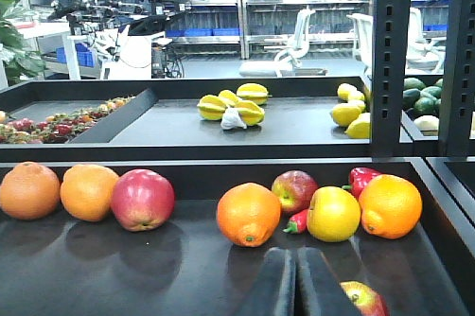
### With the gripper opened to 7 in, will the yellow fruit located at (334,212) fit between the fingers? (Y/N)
Y

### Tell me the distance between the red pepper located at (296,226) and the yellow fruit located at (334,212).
3.1 in

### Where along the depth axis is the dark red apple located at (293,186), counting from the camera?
30.1 in

